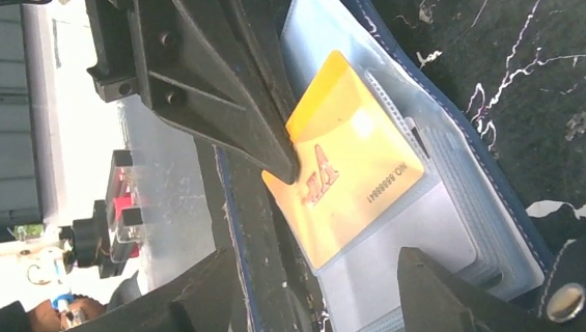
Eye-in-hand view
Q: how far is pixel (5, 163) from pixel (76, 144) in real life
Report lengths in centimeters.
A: Estimated: 29.9 centimeters.
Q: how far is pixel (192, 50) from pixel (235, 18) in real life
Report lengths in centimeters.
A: Estimated: 2.6 centimeters.
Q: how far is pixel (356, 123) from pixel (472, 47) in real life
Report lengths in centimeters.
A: Estimated: 4.5 centimeters.
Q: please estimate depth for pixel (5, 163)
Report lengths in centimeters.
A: Pixel (5, 163) sits about 211.0 centimeters away.
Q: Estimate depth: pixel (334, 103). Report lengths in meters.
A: 0.163 meters from the camera.
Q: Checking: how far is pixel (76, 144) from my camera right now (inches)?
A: Approximately 88.0 inches.
